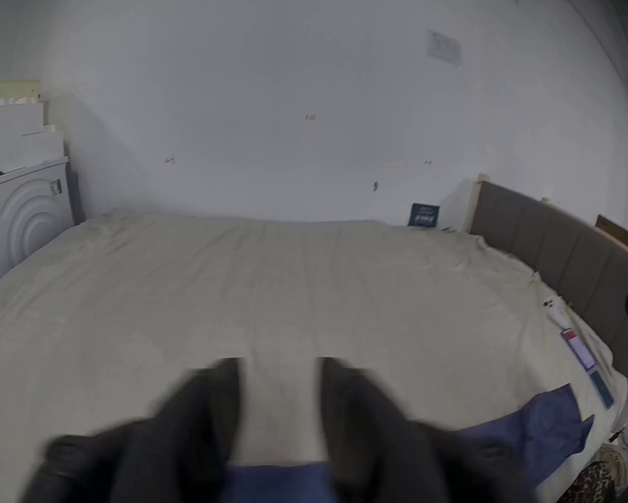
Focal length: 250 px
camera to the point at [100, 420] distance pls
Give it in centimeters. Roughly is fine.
Maybe 20cm.
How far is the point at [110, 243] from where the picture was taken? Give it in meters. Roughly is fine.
About 0.67m.
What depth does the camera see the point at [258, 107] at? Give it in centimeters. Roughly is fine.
93cm, roughly.
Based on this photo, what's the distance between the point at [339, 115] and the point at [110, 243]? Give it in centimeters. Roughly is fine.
Estimated: 107cm.
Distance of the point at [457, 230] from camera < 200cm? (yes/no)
yes
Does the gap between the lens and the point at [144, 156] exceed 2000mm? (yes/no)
no
